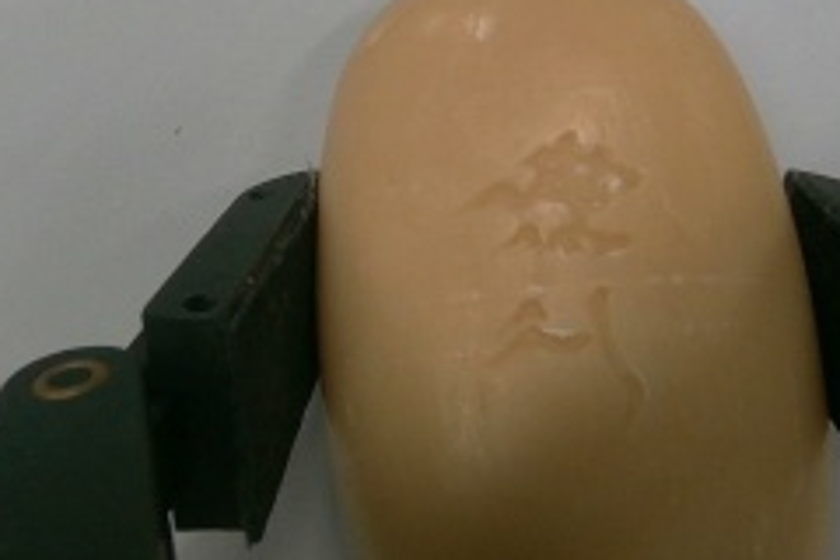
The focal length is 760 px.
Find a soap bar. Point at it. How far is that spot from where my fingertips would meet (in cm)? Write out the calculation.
Where the fingertips would meet: at (537, 233), depth ≈ 11.4 cm
Soap bar: at (572, 383), depth ≈ 6.9 cm
Ahead = object depth - fingertip depth = 6.9 - 11.4 = -4.5 cm
Right of the fingertips ≈ -0.1 cm
Down from the fingertips ≈ 1.1 cm
Straight-line distance = √(ahead² + right² + down²) = √((-4.5)² + (-0.1)² + 1.1²) = 4.6 cm
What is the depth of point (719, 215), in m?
0.077
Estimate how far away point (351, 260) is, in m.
0.078
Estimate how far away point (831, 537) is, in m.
0.096
